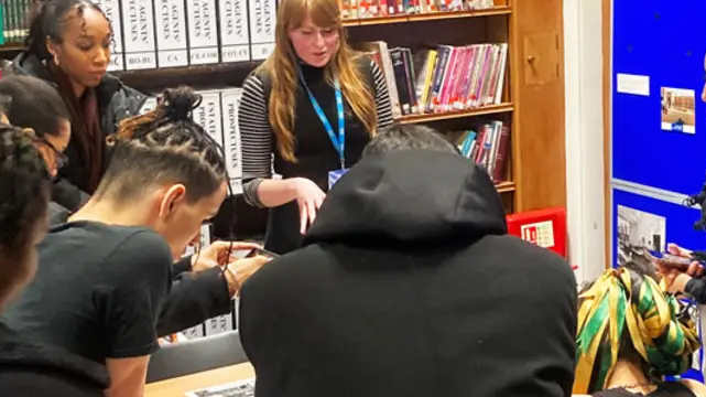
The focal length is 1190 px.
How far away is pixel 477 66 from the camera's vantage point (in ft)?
16.6

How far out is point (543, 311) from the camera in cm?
144

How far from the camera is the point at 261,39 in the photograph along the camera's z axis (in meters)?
4.48

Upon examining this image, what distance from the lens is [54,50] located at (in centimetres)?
364

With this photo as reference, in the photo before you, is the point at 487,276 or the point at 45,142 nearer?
the point at 487,276

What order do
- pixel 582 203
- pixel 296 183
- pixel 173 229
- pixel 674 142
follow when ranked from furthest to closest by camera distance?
1. pixel 582 203
2. pixel 674 142
3. pixel 296 183
4. pixel 173 229

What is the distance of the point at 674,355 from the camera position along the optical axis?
174cm

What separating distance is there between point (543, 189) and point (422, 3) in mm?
1011

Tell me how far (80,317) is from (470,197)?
71 centimetres

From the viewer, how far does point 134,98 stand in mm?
3797

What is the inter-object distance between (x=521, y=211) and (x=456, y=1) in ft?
3.14

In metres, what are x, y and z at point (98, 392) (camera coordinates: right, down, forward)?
(-0.28, 0.21, 1.32)

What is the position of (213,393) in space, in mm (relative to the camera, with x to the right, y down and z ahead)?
(-338, 471, 2901)

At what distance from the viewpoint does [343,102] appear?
11.9 ft

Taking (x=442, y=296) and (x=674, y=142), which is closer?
(x=442, y=296)

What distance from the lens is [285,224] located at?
142 inches

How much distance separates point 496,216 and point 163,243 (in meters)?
0.70

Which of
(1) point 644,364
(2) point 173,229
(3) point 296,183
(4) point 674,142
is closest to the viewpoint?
(1) point 644,364

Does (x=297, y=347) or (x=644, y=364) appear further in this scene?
(x=644, y=364)

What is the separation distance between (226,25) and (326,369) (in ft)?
10.3

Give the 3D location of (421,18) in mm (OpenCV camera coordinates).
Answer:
(276, -724, 4840)

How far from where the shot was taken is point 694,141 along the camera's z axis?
4.38 metres

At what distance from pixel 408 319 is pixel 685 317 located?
2.14ft
